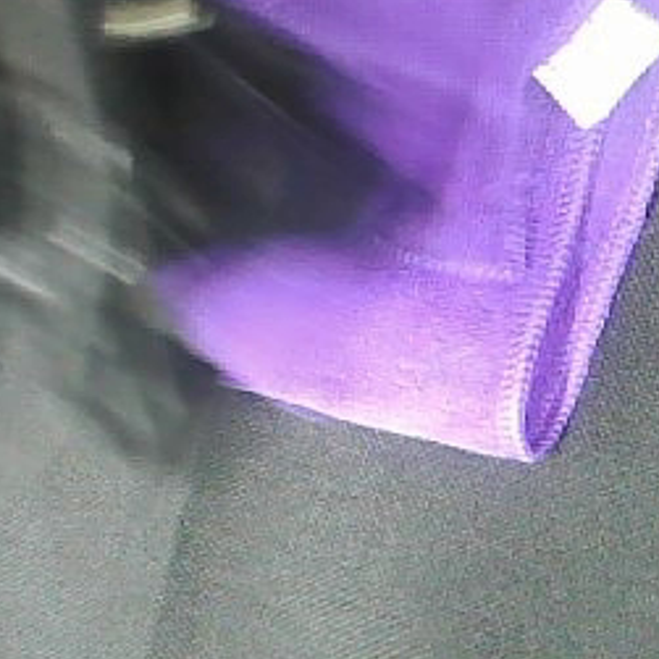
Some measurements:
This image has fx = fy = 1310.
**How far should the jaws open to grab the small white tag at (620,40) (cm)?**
1.8 cm

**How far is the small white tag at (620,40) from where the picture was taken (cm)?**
30.1 cm

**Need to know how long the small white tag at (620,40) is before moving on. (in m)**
0.028 m

